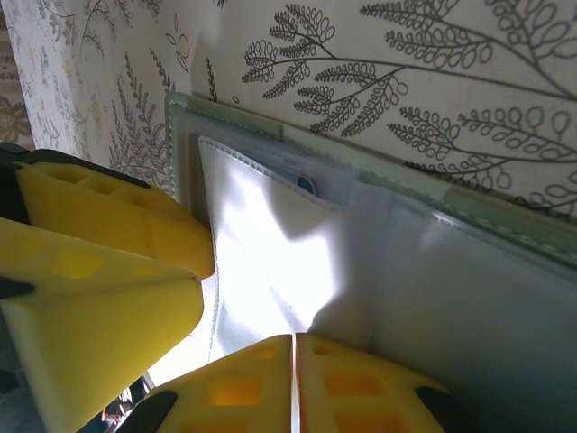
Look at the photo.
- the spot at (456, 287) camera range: 60 mm
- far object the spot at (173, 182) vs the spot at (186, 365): The spot at (186, 365)
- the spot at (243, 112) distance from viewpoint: 99 mm
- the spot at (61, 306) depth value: 64 mm
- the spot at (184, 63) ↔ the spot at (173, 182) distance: 48 mm
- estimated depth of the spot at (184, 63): 119 mm
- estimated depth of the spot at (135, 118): 165 mm
